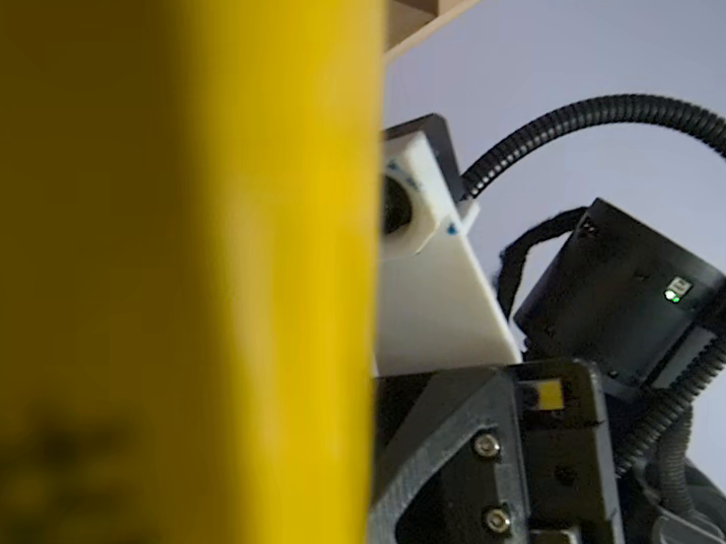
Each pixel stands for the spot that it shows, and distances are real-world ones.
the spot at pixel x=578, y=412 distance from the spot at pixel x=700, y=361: 4 inches
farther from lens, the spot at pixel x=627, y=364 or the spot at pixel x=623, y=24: the spot at pixel x=623, y=24
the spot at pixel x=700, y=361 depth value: 11 inches
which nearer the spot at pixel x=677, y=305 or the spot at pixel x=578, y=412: the spot at pixel x=578, y=412
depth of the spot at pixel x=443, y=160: 9 inches
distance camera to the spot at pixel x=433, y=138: 9 inches
